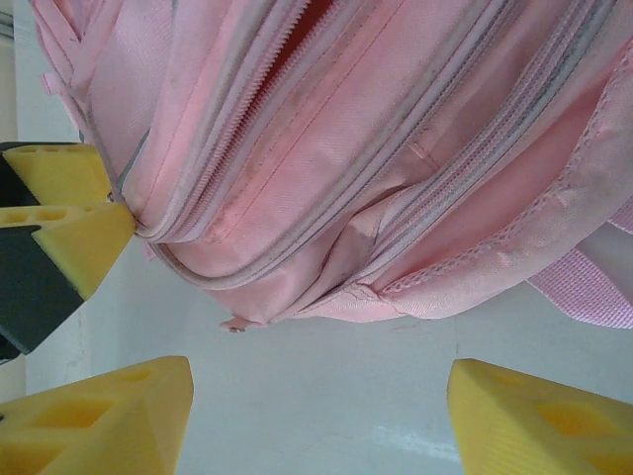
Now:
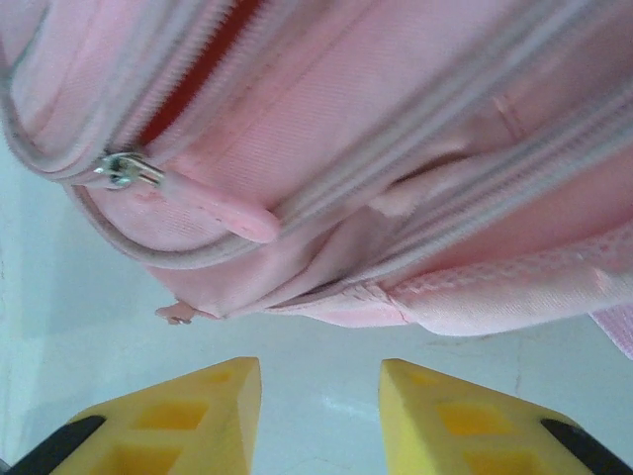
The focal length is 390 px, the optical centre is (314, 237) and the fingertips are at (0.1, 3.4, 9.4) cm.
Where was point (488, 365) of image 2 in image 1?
[436, 338]
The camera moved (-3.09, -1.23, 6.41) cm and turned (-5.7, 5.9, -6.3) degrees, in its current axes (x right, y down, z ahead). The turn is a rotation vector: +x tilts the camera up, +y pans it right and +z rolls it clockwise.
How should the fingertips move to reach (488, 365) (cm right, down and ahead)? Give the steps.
In image 1: (436, 338)
Lens distortion: small
With the camera's turn undone = (436, 338) rotated by (5.7, -5.9, 6.3) degrees = (382, 306)
Shift in x = 382 − 488 = -106 px
Pixels from centre = 382 − 314 = 68 px
Depth = (focal length × move right − pixels from centre × move ahead) / shift = (390 × (-3.09) − 68 × 6.41) / (-106) = (-1205.1 − 435.88) / (-106) = -1640.98 / (-106) = 15.5 cm
Right of the camera = (x − centre x) × depth / focal length = (488 − 314) × 15.5 / 390 = 6.9 cm
Down from the camera = (y − centre y) × depth / focal length = (365 − 237) × 15.5 / 390 = 5.1 cm
From the fingertips = (right, down, depth) − fingertips = (6.9, 5.1, 15.5) − (0.1, 3.4, 9.4) = (6.8, 1.7, 6.1) cm
Would the fingertips close on that exact spot? no
